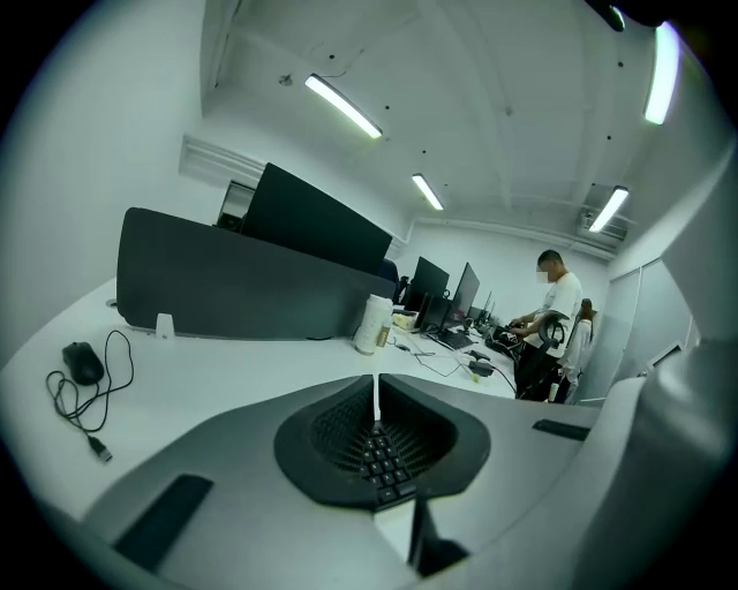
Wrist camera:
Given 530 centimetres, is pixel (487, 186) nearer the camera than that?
yep
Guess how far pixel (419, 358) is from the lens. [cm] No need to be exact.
I'd say 66 centimetres.
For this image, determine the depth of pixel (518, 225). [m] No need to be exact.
The depth is 3.15 metres.
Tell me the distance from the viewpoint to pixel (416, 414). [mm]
Roughly 72 millimetres.
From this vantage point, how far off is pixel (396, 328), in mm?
The depth is 970 millimetres.
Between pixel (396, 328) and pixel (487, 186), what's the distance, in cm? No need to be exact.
Straight line: 386 centimetres.
